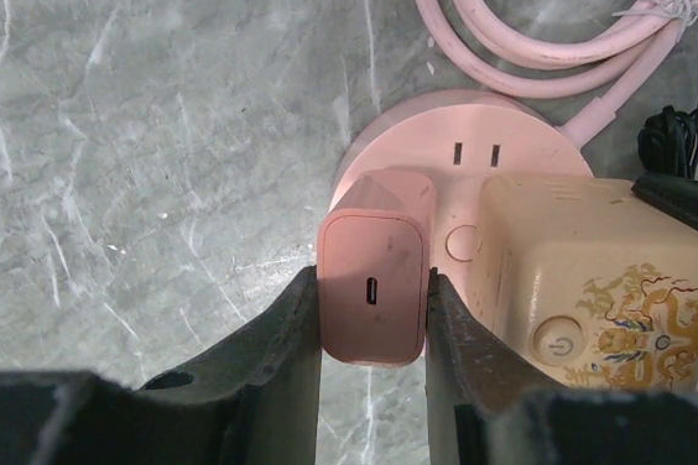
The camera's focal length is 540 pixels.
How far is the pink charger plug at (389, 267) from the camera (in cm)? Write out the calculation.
Real span ~ 2.7 cm
Edge pixels: (317, 262), (429, 270)
Span in the image = sqrt((429 - 317)**2 + (270 - 262)**2) = 112 px
Depth = focal length * real span / span in the image = 540 * 2.7 / 112 = 13.0 cm
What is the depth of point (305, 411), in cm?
9.9
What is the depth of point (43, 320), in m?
0.23
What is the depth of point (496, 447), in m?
0.04
